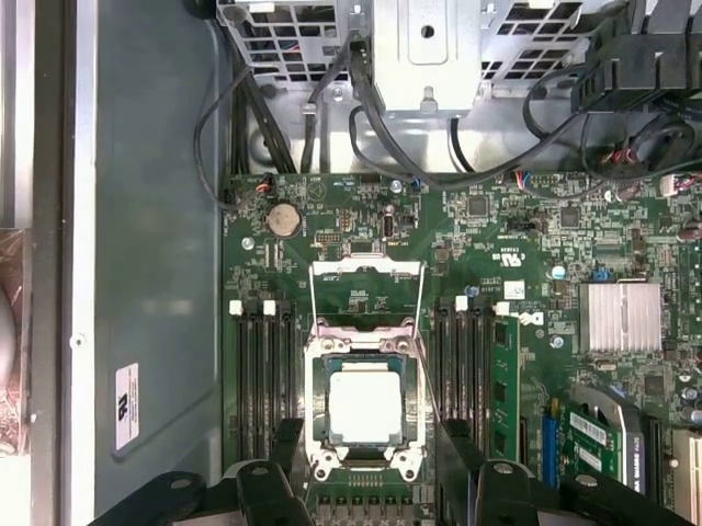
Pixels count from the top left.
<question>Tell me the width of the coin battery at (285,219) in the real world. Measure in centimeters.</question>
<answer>around 2.2 centimeters</answer>
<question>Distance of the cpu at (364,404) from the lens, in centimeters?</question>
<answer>around 26.6 centimeters</answer>
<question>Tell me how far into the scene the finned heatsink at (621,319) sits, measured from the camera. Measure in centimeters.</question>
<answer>around 26.0 centimeters</answer>
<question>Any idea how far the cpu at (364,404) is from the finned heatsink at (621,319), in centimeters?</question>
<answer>around 16.3 centimeters</answer>
